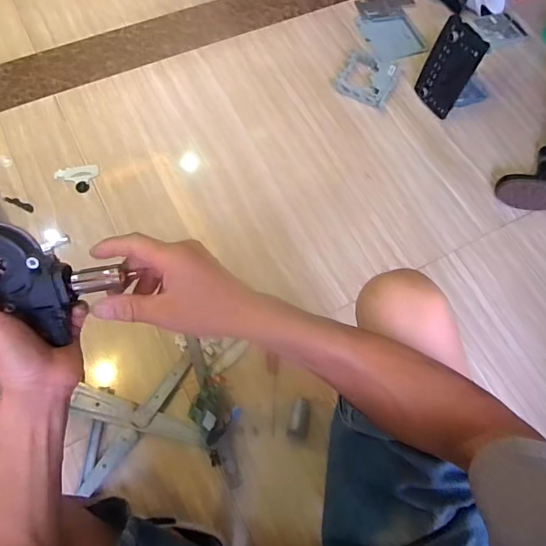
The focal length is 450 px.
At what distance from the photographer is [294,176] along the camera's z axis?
101.3cm

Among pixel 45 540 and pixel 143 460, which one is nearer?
pixel 45 540

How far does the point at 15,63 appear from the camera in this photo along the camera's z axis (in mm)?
1082

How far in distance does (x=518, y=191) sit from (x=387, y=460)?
75.8 cm

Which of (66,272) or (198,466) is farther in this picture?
(198,466)

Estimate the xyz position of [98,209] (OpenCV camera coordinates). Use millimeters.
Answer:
(-372, -136, 950)

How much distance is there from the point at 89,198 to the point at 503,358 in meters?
0.912

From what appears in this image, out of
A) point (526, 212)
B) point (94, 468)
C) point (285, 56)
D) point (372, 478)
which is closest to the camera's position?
point (372, 478)

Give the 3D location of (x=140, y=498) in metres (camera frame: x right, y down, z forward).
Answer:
(-0.222, 0.379, 0.749)

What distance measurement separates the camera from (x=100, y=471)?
2.468 ft

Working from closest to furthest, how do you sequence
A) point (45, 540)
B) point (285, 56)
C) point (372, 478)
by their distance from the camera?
point (45, 540) → point (372, 478) → point (285, 56)

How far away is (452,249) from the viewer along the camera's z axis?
95.9 centimetres

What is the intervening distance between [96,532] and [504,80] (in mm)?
1252

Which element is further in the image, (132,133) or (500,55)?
(500,55)

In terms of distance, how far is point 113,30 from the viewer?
1130 millimetres

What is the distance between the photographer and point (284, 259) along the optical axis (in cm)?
91.7

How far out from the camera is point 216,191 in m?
0.985

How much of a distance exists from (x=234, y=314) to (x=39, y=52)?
106.8 cm

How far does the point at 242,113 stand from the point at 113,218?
15.43 inches

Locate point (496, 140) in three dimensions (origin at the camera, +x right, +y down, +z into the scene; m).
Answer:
(0.531, -0.317, 1.062)

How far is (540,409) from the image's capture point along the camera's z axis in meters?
0.843

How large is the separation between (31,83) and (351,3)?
852mm

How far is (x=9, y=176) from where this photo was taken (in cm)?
96.7
